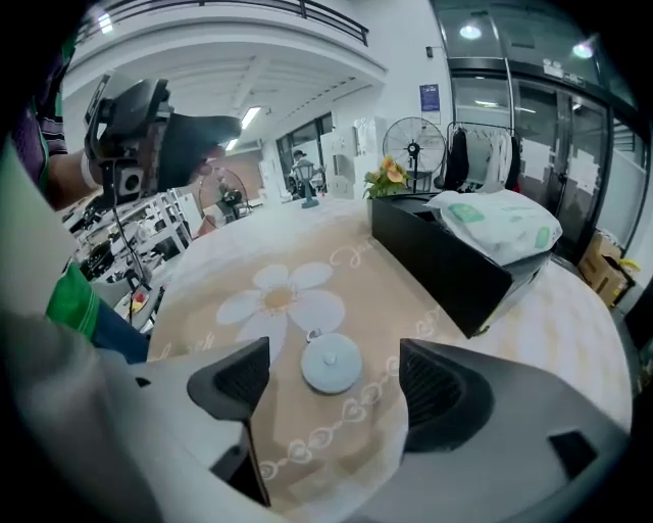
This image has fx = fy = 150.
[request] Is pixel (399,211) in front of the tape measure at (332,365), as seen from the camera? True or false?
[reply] false
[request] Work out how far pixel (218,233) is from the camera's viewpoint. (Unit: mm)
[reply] about 543 millimetres
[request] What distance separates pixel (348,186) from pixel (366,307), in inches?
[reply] about 133.0 inches
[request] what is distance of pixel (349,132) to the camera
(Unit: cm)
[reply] about 233.7 centimetres
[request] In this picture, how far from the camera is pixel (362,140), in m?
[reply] about 2.317 metres
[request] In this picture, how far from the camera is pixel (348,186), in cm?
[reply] about 305.4 centimetres
